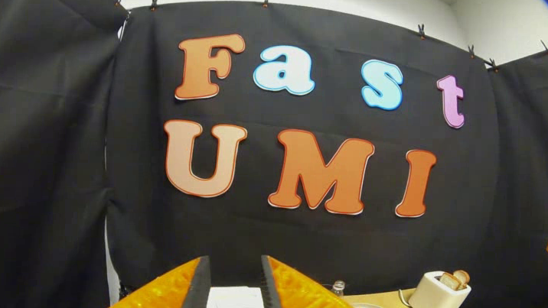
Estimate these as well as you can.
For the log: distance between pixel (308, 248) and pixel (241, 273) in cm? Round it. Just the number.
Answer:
28
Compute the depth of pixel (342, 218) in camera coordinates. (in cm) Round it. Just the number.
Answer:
86
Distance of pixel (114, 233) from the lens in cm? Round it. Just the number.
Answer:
84
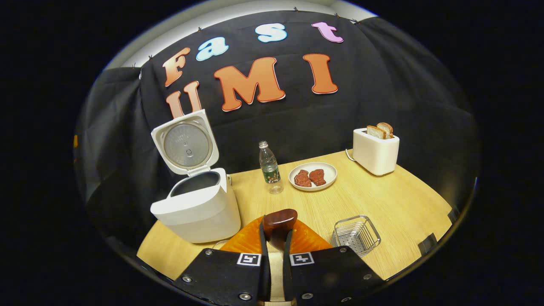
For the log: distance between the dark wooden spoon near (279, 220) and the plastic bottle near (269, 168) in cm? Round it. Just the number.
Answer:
38
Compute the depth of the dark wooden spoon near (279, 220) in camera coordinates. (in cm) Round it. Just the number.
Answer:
10
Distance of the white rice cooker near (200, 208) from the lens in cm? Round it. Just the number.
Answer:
24
